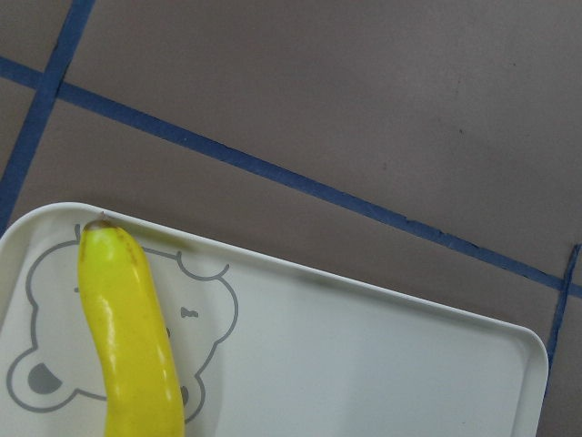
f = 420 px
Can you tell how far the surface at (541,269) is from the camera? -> That's 34.2 centimeters.
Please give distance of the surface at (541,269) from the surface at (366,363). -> roughly 17.2 centimeters
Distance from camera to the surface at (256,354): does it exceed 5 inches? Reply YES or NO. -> YES
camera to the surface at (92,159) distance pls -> Close to 22.9 centimeters.
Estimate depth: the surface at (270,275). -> 26.1 centimeters from the camera.
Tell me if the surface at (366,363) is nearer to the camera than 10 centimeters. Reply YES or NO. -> NO
